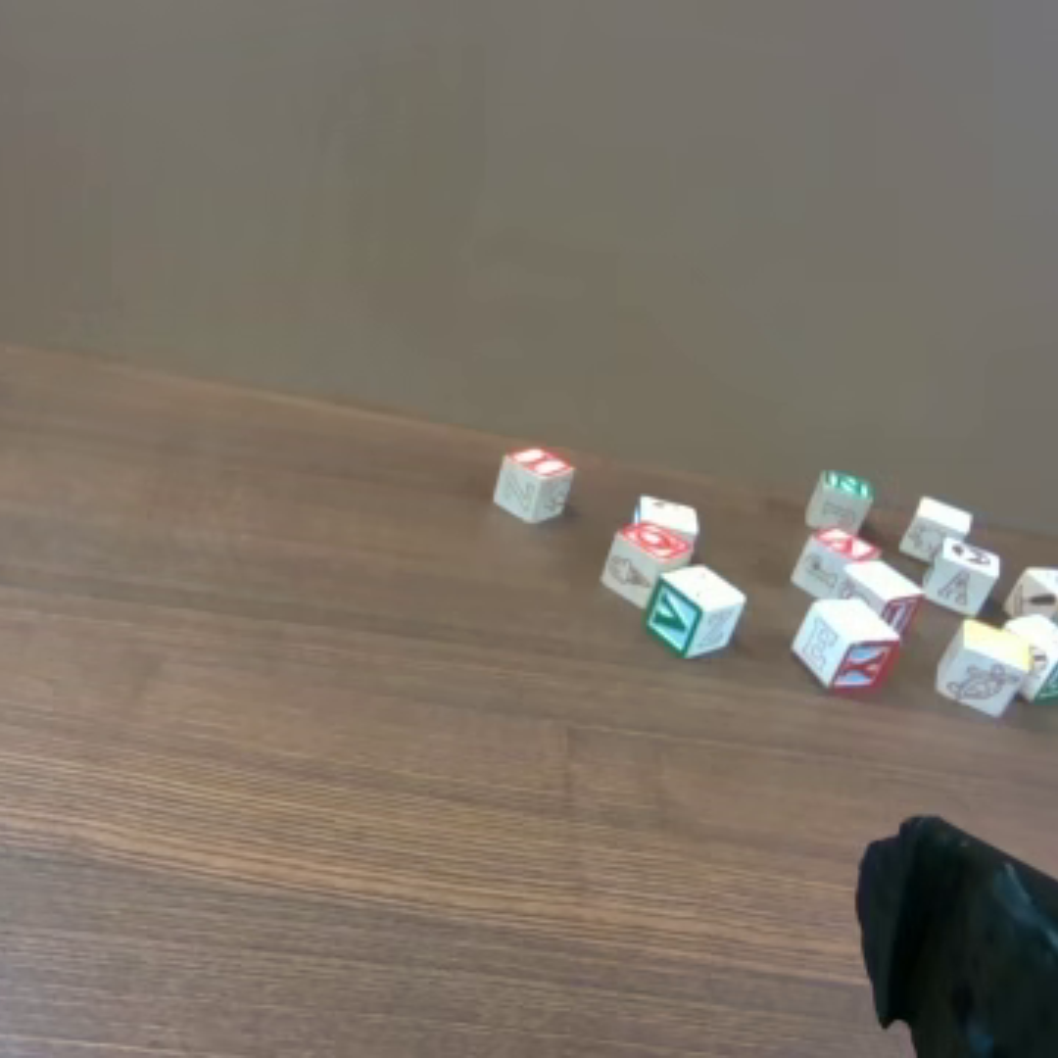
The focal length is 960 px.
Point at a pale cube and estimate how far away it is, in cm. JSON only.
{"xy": [988, 656], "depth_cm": 44.0}
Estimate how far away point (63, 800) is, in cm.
30.6
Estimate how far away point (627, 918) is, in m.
0.309
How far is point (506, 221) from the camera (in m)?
0.562
